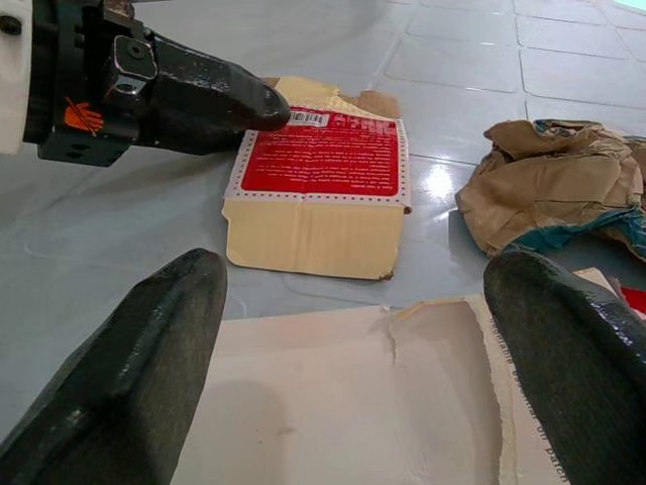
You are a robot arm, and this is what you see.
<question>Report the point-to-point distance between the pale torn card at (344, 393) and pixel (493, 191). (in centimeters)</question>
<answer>Just about 11.5 cm.</answer>
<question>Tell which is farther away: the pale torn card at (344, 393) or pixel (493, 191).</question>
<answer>Pixel (493, 191), I'd say.</answer>
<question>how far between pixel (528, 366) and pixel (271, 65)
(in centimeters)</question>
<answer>Estimated: 26.9 cm.</answer>
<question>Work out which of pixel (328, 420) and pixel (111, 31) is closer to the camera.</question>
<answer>Closer: pixel (328, 420)</answer>
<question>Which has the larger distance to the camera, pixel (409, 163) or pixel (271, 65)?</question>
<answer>Farther: pixel (271, 65)</answer>
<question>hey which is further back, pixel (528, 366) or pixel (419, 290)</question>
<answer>pixel (419, 290)</answer>
